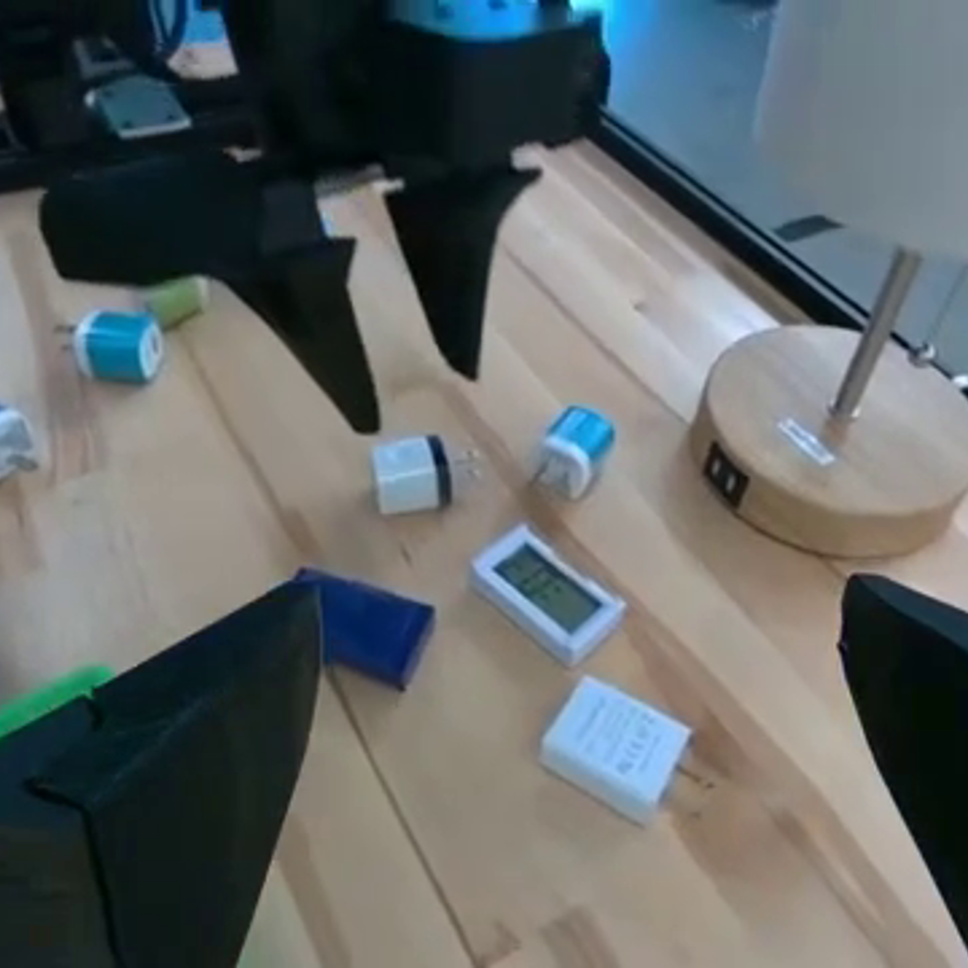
[request] If the arm adds an item to the right end of the row formed by the dark blue block near (377, 627) and the white block near (611, 740), which one does it go next to, the white block near (611, 740) or the dark blue block near (377, 627)?
a. the white block
b. the dark blue block
[reply] a.
[request] If crop_x is updated from the dark blue block near (377, 627)'s center x to the white block near (611, 740)'s center x, does the crop move toward the right or left?
a. right
b. left
[reply] a.
